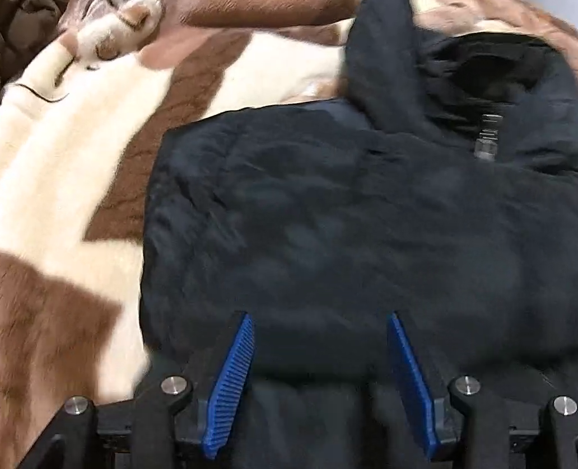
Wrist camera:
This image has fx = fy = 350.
what is distance of the spot at pixel (279, 441) to the camera
Tell me briefly.
The depth is 125 mm.
Point to a dark navy hooded puffer jacket.
(380, 225)
